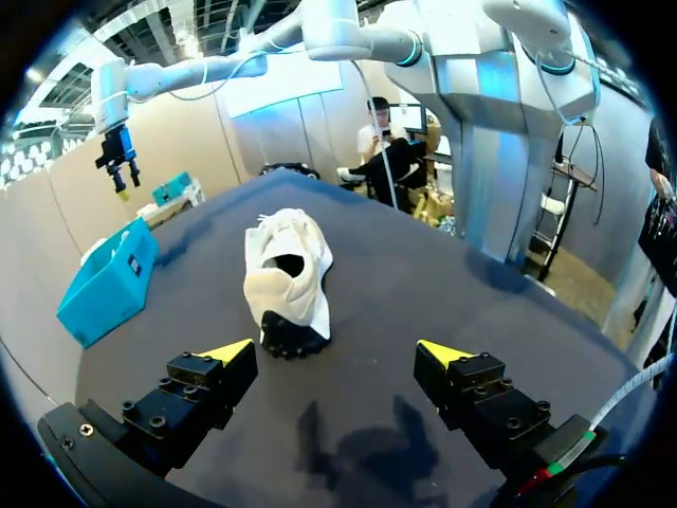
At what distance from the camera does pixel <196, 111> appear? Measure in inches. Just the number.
61.0
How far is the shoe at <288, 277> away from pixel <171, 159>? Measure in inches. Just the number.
97.4
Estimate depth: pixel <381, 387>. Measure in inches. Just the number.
8.3
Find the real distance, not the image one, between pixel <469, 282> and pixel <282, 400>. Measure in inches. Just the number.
12.1
